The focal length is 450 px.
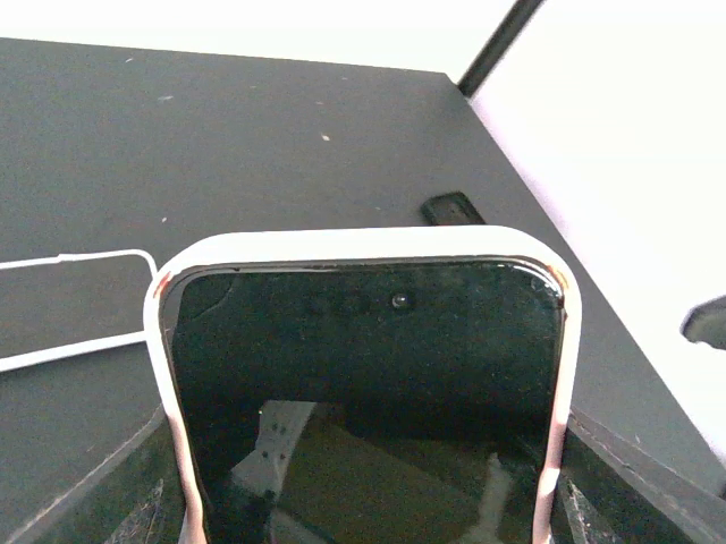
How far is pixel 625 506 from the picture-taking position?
0.205ft

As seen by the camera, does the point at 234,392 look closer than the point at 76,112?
Yes

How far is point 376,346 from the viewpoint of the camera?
0.077m

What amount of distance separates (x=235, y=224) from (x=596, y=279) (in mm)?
551

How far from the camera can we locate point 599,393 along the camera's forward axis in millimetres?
512

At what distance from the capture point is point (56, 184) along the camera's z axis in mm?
366

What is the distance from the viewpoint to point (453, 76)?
0.774m

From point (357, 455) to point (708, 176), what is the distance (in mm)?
651

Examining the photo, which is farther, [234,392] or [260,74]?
[260,74]

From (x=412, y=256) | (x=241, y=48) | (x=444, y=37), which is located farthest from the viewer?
(x=444, y=37)

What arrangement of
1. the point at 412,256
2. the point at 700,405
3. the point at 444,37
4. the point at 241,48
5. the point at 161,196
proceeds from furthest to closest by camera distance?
the point at 444,37 → the point at 700,405 → the point at 241,48 → the point at 161,196 → the point at 412,256

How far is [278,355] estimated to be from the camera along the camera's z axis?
7.8cm

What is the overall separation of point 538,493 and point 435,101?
68.3 centimetres

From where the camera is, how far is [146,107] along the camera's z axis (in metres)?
0.447

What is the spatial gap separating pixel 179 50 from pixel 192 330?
542 millimetres

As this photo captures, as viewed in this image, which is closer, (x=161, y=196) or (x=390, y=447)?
(x=390, y=447)

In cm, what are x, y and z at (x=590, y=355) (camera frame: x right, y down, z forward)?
(27.5, 9.8, 53.8)

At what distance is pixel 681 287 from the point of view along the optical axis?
595 mm

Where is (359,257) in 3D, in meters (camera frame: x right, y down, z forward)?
(-0.001, -0.003, 0.072)

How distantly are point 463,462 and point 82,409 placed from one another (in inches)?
11.89

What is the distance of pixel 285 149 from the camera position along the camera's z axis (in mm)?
498

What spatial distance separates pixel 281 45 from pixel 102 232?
34.8 cm

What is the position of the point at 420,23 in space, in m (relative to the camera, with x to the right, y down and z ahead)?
(0.080, -0.363, 0.638)
